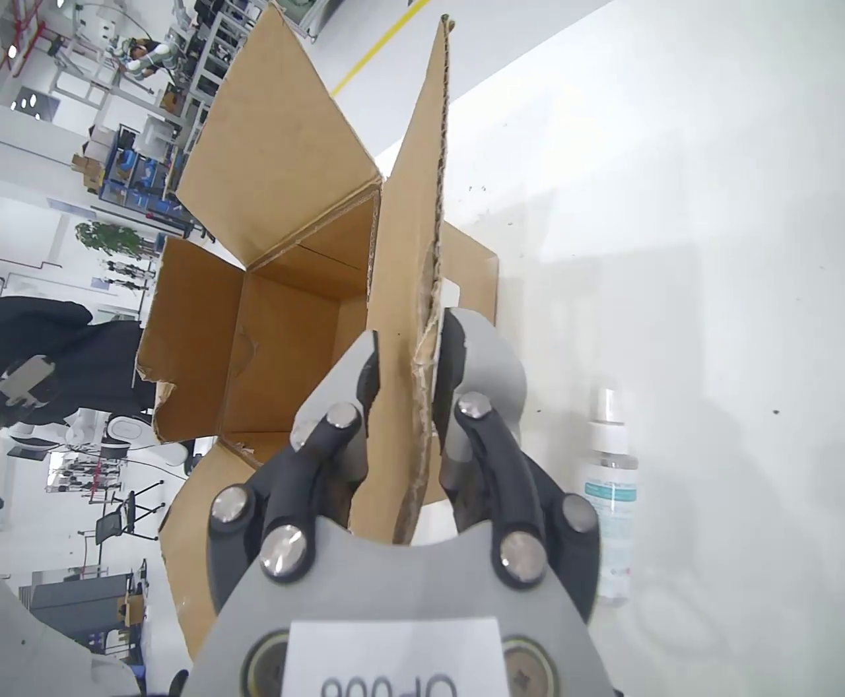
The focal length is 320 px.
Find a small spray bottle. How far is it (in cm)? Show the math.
Position in the image: (608, 470)
Opposite edges: (603, 602), (612, 390)
Span in pixels = sqrt((612 - 603)^2 + (602 - 390)^2) = 212 px
Real span: about 14.1 cm
Depth = focal length * real span / span in pixels = 320 * 14.1 / 212 = 21.3 cm
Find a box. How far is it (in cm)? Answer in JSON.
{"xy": [338, 253], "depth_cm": 34.7}
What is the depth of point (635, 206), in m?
0.24
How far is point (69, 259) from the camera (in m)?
5.00
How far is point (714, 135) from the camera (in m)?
0.21
